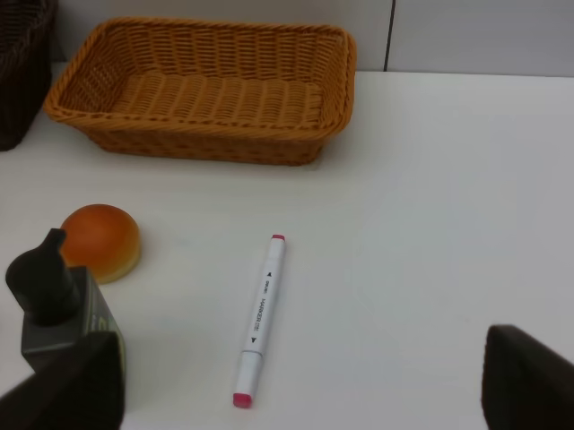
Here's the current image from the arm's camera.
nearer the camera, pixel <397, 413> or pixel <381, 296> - Pixel <397, 413>
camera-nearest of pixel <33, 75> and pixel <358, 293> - Pixel <358, 293>
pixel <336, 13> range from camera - 24.4 inches
